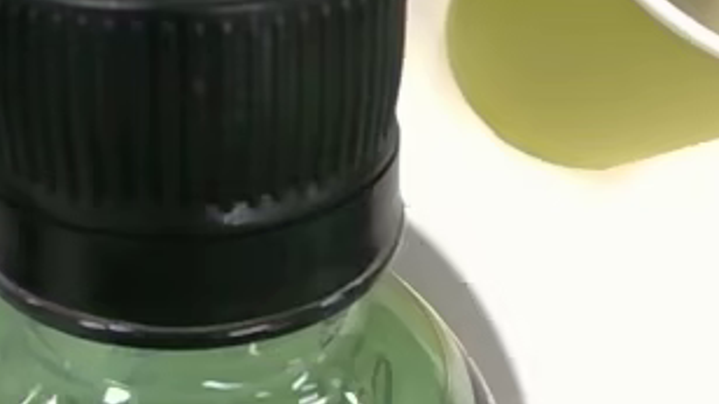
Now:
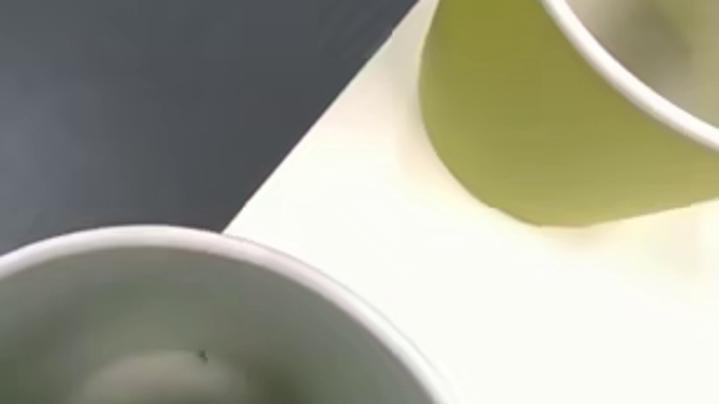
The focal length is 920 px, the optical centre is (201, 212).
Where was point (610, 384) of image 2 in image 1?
[636, 321]
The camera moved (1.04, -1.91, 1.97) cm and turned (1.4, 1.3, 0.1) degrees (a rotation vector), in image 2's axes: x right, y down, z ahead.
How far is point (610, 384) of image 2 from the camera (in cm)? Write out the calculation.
Same point in image 1: (636, 321)
Lens distortion: small
Without the rotation = (636, 321) rotated by (-1.4, -1.3, -0.1) degrees = (612, 342)
Disparity in y = 342 - 384 = -42 px
Pixels from centre = 342 - 212 = 130 px
Depth = (focal length * move down - pixels from centre * move ahead) / disparity = (920 * (-1.91) - 130 * 1.97) / (-42) = (-1757.2 - 256.1) / (-42) = -2013.3 / (-42) = 47.9 cm
